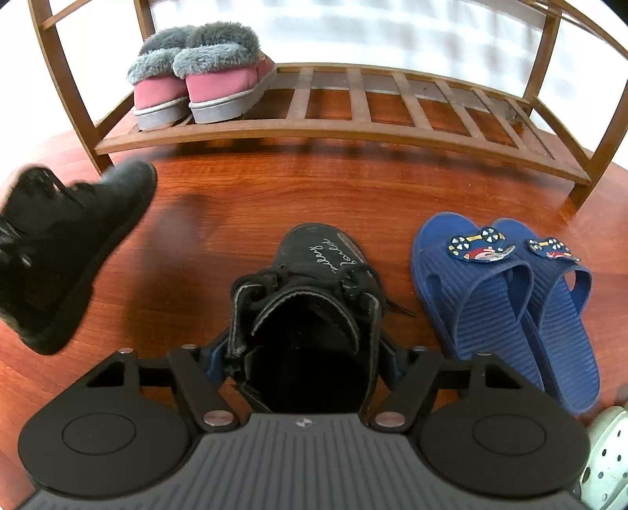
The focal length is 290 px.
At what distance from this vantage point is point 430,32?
0.319 meters

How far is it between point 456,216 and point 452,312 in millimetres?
109

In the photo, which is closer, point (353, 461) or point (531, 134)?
point (353, 461)

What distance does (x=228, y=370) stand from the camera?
101 millimetres

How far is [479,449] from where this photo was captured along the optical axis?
1.65 inches

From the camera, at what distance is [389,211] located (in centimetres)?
27.3

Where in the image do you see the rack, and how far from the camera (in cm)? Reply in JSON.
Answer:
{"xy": [353, 126], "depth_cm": 26.8}

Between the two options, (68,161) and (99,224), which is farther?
(68,161)

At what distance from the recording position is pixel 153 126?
0.929ft

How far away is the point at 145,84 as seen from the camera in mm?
246

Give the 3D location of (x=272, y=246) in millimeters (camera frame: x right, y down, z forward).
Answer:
(-28, -14, 253)

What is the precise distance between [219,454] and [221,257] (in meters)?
0.215

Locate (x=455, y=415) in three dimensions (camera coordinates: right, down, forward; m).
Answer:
(0.034, 0.035, 0.053)

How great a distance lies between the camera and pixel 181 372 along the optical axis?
0.073 meters

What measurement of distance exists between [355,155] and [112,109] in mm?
346

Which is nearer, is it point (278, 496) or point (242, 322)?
point (278, 496)

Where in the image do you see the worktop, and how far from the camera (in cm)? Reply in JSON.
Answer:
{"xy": [275, 188], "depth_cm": 29.4}

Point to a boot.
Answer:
(310,298)

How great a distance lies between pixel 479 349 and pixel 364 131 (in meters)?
0.221

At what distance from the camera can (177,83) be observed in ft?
0.865
